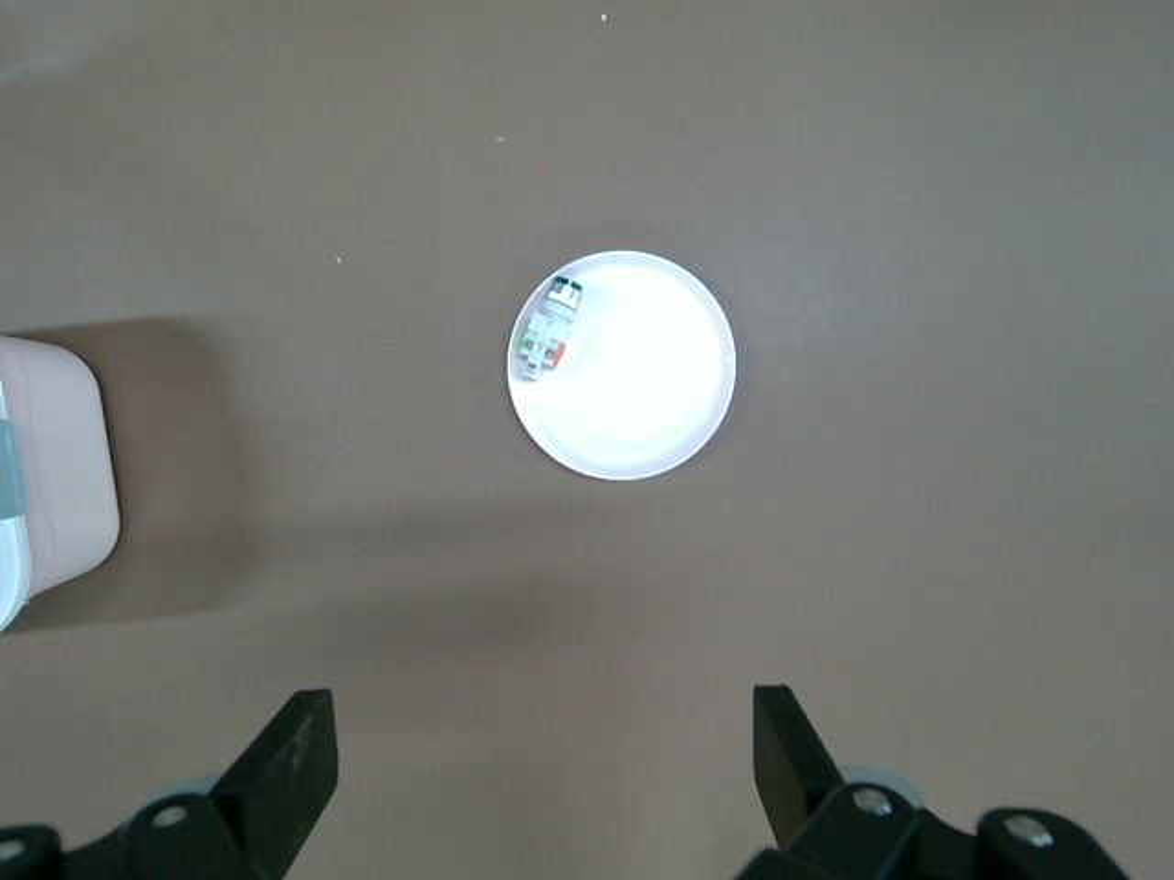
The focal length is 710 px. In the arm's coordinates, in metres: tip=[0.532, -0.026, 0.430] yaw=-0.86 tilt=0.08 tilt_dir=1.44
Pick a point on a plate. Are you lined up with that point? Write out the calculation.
Plate: pixel (637, 393)
Spot straight below the gripper: (601, 484)
Error right in the image ≈ 0.031 m
Error up in the image ≈ 0.076 m
Image right, in the arm's axes = (cos(yaw), sin(yaw)) = (cos(-0.86), sin(-0.86)) = (0.652, -0.758)
Image up, in the arm's axes = (-sin(yaw), cos(yaw)) = (0.758, 0.652)
Move = error right × image right + error up × image up = 0.031 × (0.652, -0.758) + 0.076 × (0.758, 0.652) = (0.078, 0.026) m
Goal = tip + move = (0.532, -0.026) + (0.078, 0.026) = (0.610, 0.000) m
Distance to move = √(0.078² + 0.026²) = 0.082 m
Lined up (within 0.02 m)? 0.082 ≥ 0.02, so no
